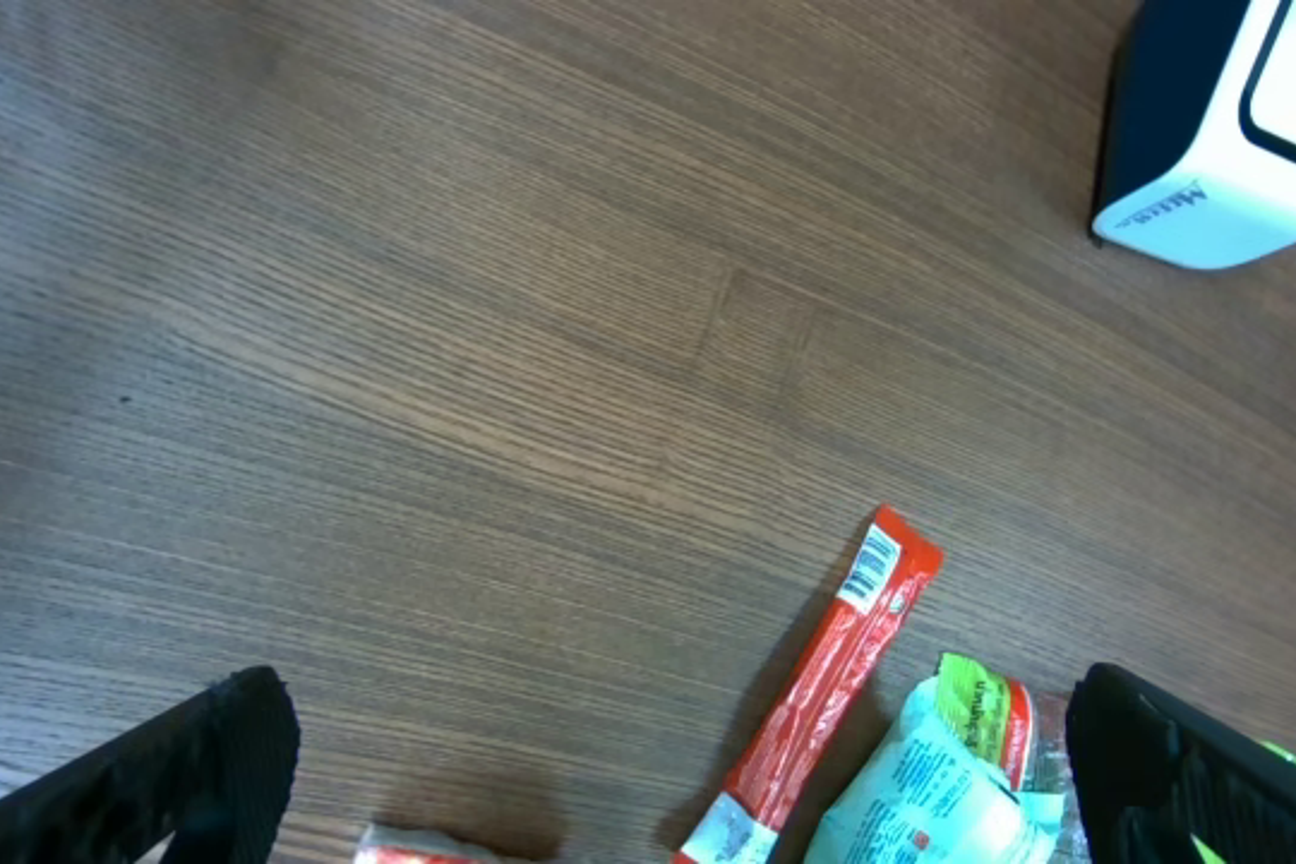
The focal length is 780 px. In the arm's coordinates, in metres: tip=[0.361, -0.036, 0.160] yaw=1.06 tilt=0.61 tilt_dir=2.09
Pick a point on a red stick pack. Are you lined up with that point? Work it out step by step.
Red stick pack: pixel (894, 567)
Spot straight below the gripper: (504, 563)
Offset right in the picture ~ 0.148 m
Offset up in the picture ~ -0.005 m
Picture right, in the arm's axes = (cos(yaw), sin(yaw)) = (cos(1.06), sin(1.06)) = (0.489, 0.872)
Picture up, in the arm's axes = (-sin(yaw), cos(yaw)) = (-0.872, 0.489)
Move = offset right * picture right + offset up * picture up = 0.148 * (0.489, 0.872) + (-0.005) * (-0.872, 0.489) = (0.077, 0.127) m
Goal = tip + move = (0.361, -0.036) + (0.077, 0.127) = (0.438, 0.091) m
Distance to move = sqrt(0.077**2 + 0.127**2) = 0.149 m
Lined up (within 0.02 m)? 0.149 >= 0.02, so no
